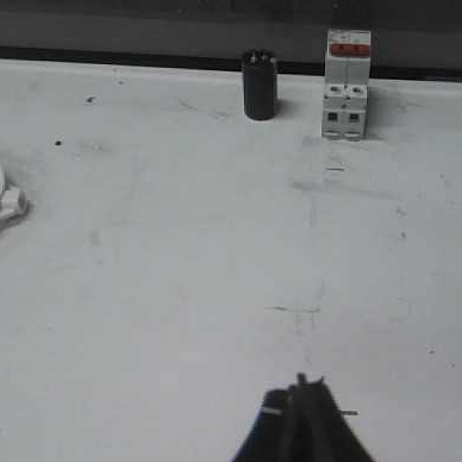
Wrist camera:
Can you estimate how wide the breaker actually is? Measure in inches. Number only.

1.4

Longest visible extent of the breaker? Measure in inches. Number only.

3.4

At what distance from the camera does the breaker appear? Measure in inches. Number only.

18.5

